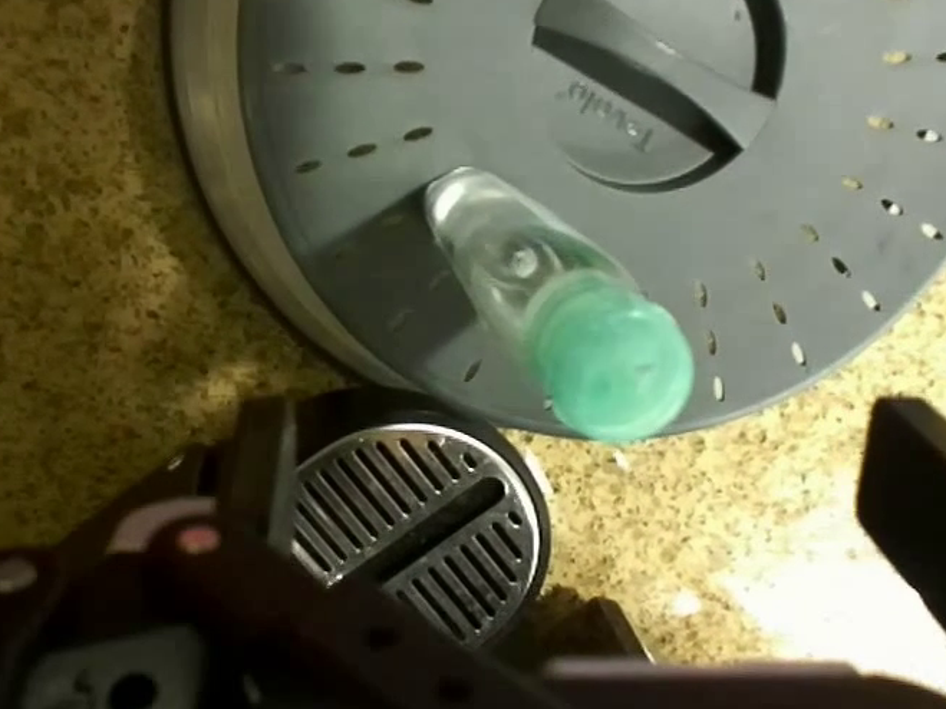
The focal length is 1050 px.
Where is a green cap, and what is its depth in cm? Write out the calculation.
Location: (607, 345)
Edge pixels: (534, 320), (682, 405)
Size in pixels = sqrt((682 - 534)^2 + (405 - 320)^2) = 171 px
Real size ≈ 2.8 cm
Depth = focal length * real size / size in pixels = 1050 * 2.8 / 171 = 17.2 cm
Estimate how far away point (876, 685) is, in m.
0.096
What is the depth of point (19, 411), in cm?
36.1
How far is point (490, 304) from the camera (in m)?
0.202
